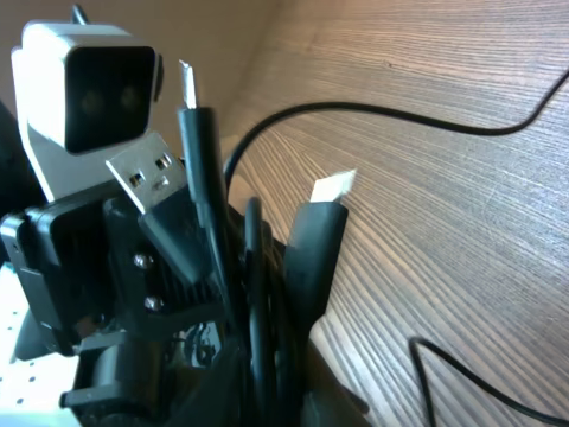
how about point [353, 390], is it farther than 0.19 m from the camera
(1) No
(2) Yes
(2)
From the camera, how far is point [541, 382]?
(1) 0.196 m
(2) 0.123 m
(1)
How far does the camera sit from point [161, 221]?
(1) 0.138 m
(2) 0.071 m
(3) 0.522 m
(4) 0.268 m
(1)
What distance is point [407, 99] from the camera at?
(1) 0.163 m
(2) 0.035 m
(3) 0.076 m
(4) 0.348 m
(4)
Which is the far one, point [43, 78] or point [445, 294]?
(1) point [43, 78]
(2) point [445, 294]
(2)
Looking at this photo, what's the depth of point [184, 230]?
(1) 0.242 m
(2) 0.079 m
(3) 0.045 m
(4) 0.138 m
(4)
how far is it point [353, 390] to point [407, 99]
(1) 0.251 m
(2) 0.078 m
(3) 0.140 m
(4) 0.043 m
(1)
